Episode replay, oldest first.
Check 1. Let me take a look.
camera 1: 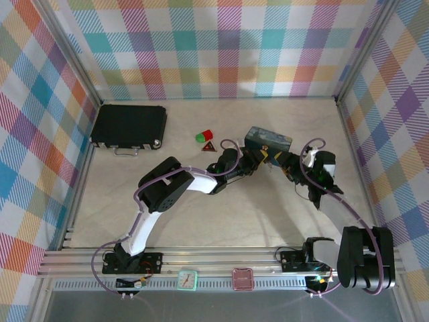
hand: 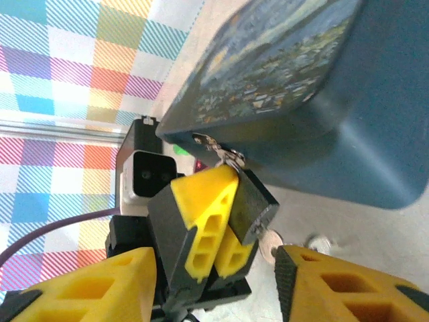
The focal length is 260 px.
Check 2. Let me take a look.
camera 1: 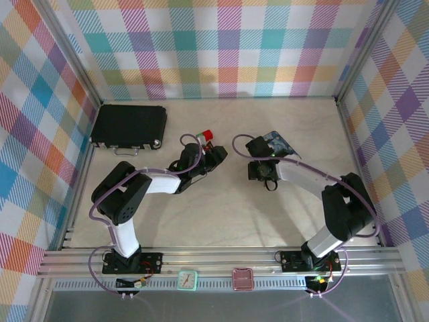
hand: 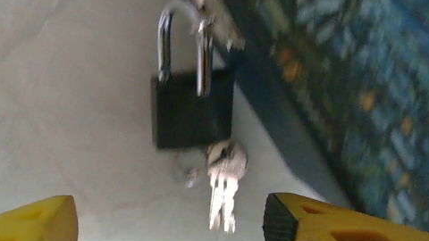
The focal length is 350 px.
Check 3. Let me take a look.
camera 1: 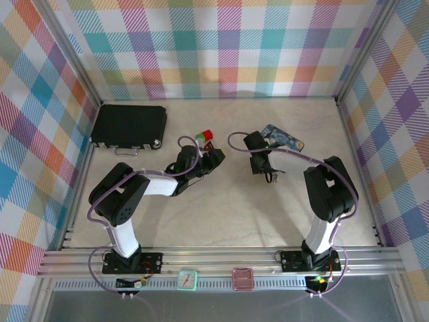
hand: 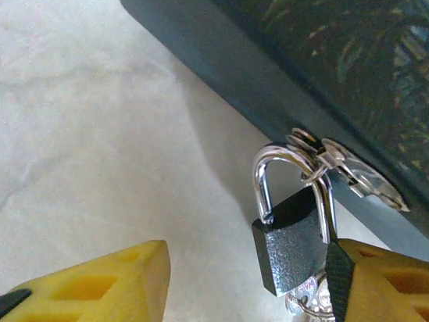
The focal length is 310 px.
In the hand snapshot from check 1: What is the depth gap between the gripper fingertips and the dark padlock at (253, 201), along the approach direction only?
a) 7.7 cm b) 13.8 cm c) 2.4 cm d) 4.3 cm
d) 4.3 cm

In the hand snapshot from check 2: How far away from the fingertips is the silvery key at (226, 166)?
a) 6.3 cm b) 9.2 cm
a) 6.3 cm

